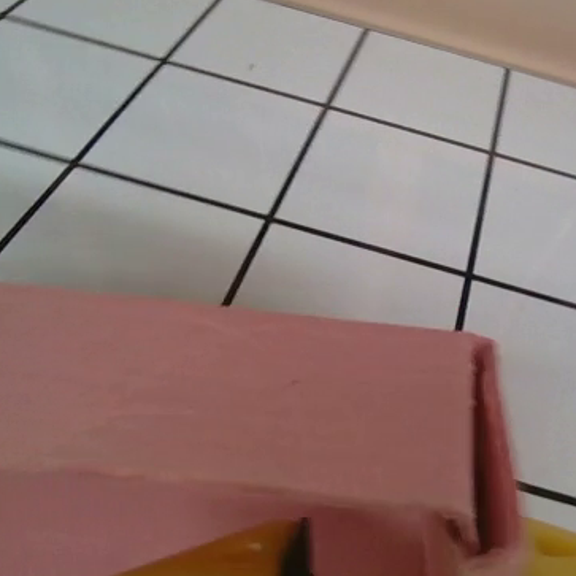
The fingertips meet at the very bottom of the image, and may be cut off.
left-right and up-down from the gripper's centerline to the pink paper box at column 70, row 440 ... left 4 cm, then up 3 cm
